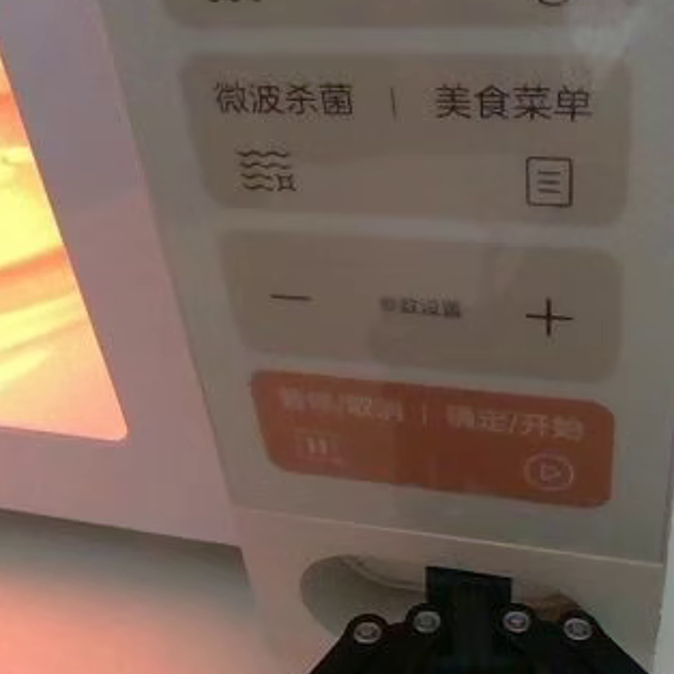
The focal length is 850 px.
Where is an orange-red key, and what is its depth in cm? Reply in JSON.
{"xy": [430, 443], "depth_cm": 13.8}
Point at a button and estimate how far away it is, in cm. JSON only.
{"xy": [350, 582], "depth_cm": 16.7}
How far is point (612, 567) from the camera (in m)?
0.143
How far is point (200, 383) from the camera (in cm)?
14.4
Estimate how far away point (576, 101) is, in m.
0.102
